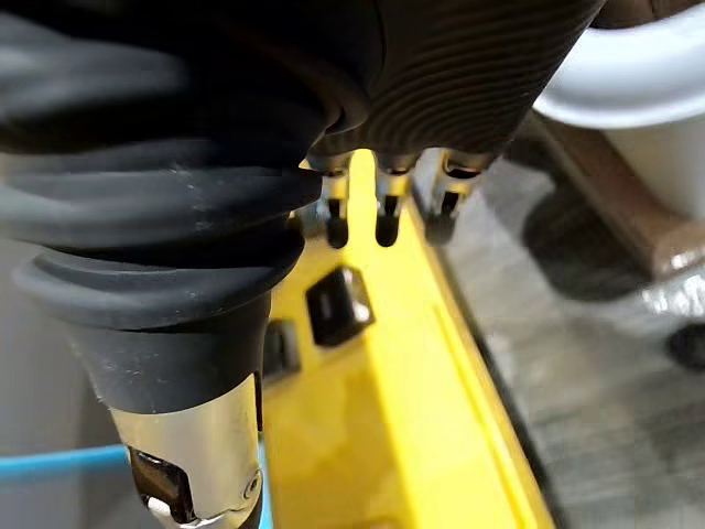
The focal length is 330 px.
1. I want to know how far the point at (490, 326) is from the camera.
569 millimetres
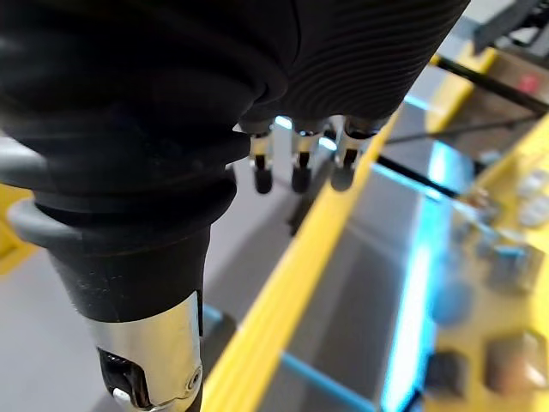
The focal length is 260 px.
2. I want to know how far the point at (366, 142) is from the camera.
138 millimetres
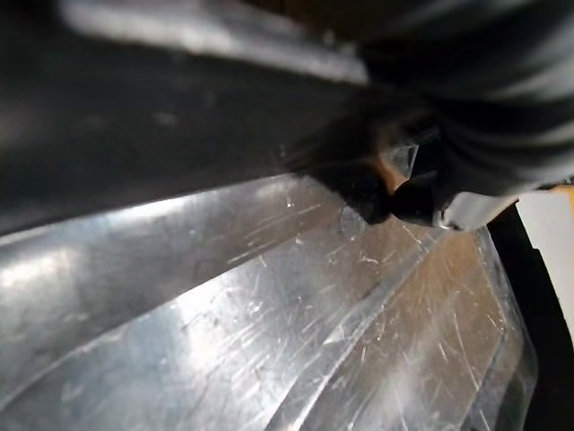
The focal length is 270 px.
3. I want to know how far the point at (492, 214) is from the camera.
73 millimetres
